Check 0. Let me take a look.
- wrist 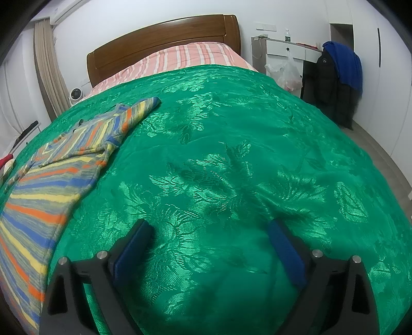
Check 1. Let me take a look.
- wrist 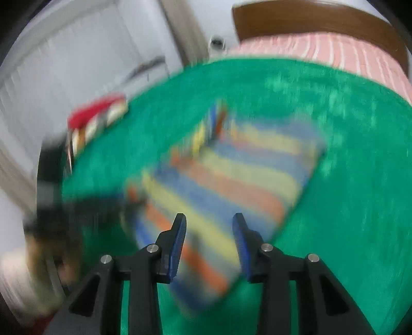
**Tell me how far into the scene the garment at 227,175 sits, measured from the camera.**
18.8 centimeters

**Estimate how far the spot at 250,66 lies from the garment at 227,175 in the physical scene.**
62.7 centimeters

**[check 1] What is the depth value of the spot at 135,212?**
19.0 centimeters

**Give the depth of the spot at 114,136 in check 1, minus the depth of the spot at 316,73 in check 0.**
-55.3 centimeters

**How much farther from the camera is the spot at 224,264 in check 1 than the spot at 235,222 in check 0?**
2.7 centimeters

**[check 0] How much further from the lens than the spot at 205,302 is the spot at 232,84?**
27.2 centimeters

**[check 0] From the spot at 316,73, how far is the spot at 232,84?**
138.8 centimeters

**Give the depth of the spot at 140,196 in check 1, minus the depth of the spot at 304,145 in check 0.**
7.5 centimeters

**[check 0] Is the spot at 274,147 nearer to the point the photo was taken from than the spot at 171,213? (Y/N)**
N

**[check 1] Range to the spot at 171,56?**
175.6 centimeters

